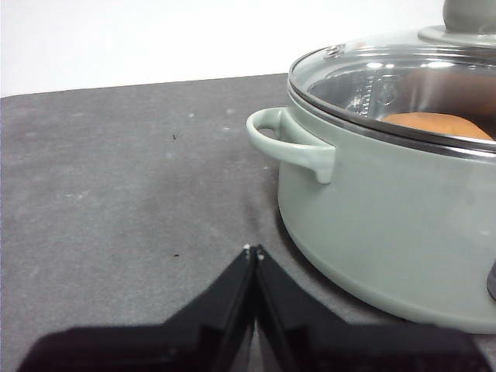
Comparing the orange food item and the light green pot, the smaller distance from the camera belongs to the light green pot.
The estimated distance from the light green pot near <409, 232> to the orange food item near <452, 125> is 135 mm.
